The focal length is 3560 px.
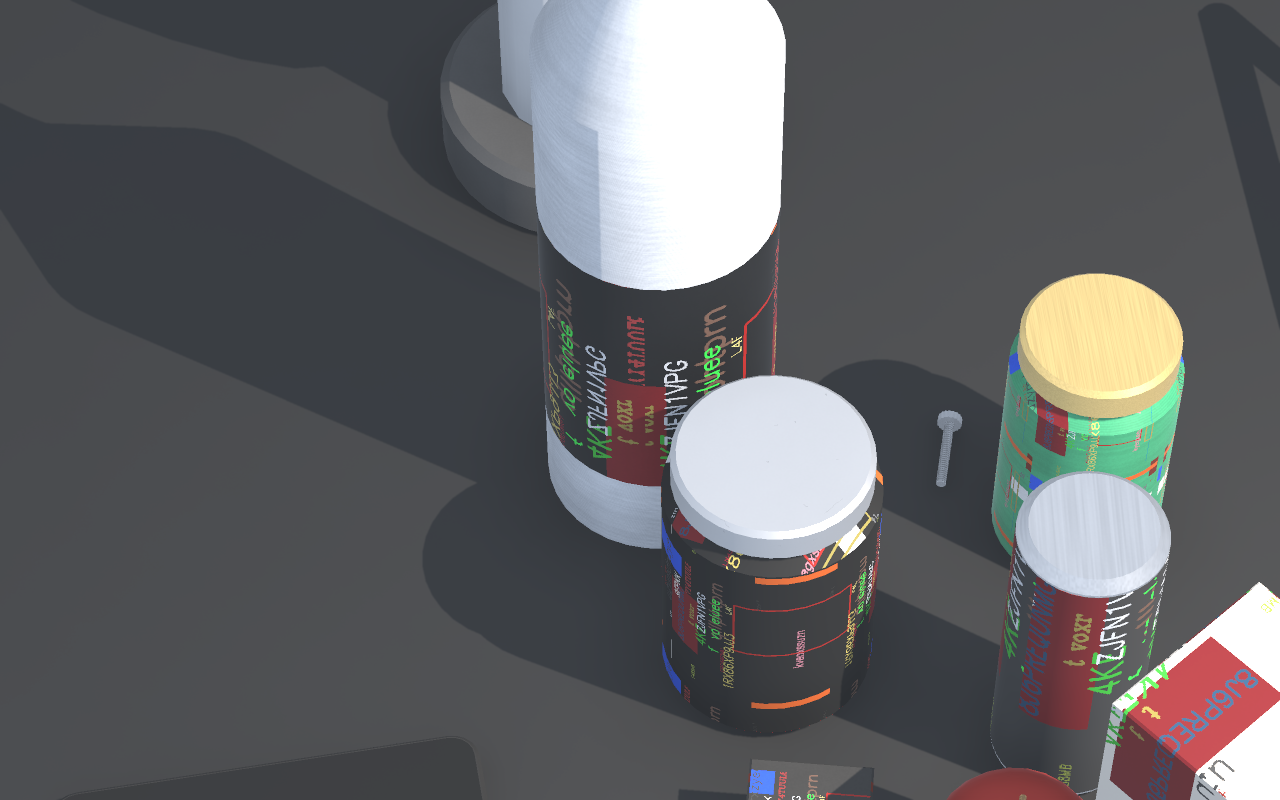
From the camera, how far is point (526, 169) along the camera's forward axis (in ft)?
4.758

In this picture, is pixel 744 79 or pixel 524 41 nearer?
pixel 744 79

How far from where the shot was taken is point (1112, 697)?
1.254 meters

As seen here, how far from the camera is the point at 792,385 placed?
126.5 cm

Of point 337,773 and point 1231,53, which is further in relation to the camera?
point 1231,53

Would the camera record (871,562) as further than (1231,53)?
No

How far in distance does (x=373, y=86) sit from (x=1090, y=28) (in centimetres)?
31.1

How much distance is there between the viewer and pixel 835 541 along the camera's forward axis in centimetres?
123.8

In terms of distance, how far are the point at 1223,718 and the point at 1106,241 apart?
0.415 metres

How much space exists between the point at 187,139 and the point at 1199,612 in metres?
0.473

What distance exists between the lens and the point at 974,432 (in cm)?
140.9

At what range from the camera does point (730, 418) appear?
1.256 m

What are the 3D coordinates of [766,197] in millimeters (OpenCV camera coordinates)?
(44, -71, 1248)

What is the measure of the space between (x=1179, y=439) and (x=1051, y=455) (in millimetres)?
122

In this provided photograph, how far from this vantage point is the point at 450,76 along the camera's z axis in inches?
58.38

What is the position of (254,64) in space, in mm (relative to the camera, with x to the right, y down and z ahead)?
(-166, -145, 1536)

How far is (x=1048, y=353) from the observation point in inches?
50.46
